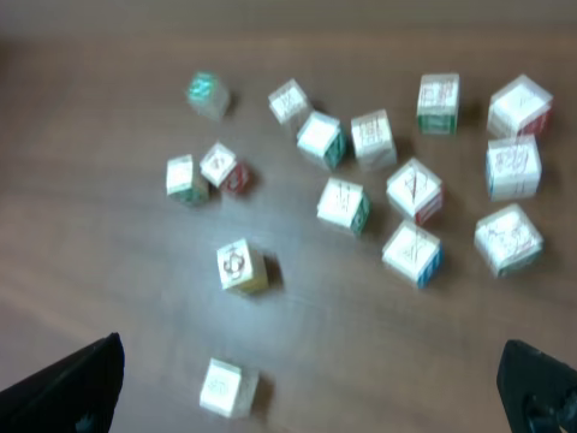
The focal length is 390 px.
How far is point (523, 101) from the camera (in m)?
0.282
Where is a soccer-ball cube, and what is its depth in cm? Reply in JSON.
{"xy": [519, 107], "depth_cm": 28.1}
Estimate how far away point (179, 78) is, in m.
0.476
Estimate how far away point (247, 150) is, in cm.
39.6
